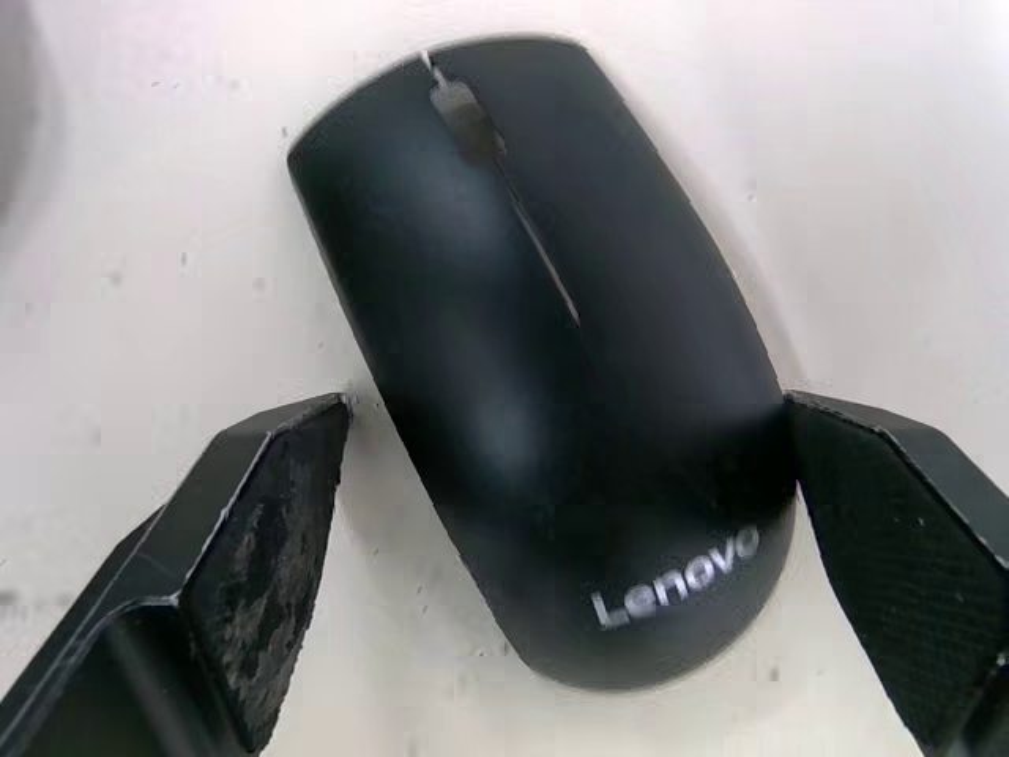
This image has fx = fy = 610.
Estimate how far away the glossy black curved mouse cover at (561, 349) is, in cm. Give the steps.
True size ≈ 10.3 cm
Endpoints: (416, 58), (713, 652)
Size in the image = √((713 − 416)² + (652 − 58)²) = 664 px
Depth = focal length × true size / size in the image = 610 × 10.3 / 664 = 9.5 cm
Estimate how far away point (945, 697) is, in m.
0.062
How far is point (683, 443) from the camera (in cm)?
8.7
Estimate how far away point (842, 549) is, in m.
0.083
